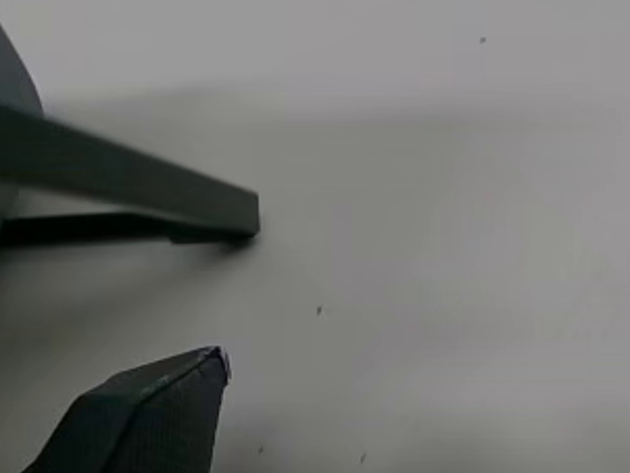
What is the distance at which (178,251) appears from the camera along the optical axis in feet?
0.586

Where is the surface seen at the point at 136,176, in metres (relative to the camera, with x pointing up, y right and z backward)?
(0.009, -0.028, -0.134)

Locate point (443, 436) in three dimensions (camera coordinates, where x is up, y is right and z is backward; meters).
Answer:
(-0.033, 0.021, -0.132)

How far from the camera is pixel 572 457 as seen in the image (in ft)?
0.415

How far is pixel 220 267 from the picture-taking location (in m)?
0.172

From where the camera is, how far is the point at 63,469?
0.070 m

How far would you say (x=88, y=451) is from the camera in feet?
0.235

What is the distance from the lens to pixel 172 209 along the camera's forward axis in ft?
0.463

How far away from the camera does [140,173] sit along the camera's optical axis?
5.30 inches

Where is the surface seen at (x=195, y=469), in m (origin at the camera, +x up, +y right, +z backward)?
(-0.026, -0.013, -0.092)

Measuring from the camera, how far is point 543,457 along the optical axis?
12.7 centimetres

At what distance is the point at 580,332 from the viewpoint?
5.65 inches
